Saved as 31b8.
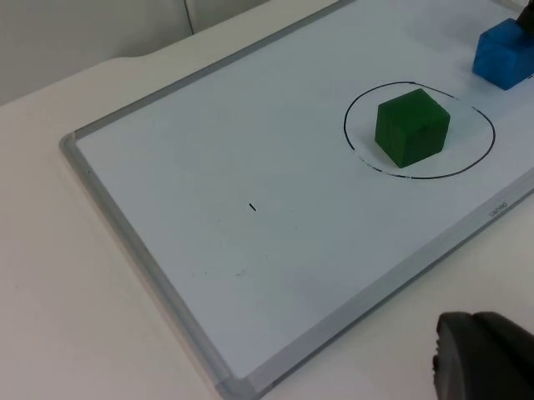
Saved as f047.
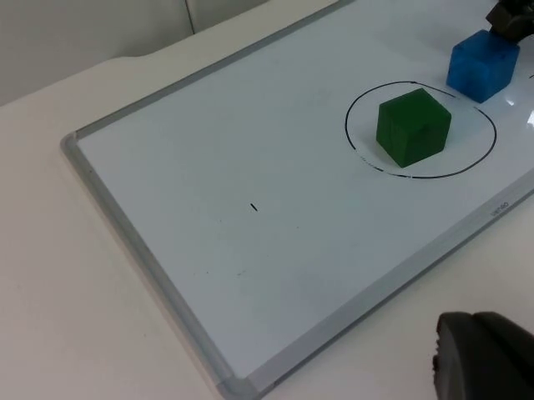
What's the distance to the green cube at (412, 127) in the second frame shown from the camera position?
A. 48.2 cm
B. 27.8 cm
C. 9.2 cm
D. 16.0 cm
A.
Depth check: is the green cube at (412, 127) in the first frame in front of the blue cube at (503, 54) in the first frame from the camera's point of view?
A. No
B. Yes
B.
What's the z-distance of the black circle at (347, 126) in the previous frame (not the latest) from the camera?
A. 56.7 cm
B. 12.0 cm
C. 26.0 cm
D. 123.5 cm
A.
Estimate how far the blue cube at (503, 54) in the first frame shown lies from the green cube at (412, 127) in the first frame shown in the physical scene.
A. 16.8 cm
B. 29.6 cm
A.
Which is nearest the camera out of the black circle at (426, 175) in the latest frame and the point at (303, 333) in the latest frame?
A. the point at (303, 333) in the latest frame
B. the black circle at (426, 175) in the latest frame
A.
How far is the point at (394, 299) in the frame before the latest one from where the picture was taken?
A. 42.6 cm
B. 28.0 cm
A.
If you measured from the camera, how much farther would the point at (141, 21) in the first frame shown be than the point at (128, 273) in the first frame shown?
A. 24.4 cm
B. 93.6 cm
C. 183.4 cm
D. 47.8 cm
A.
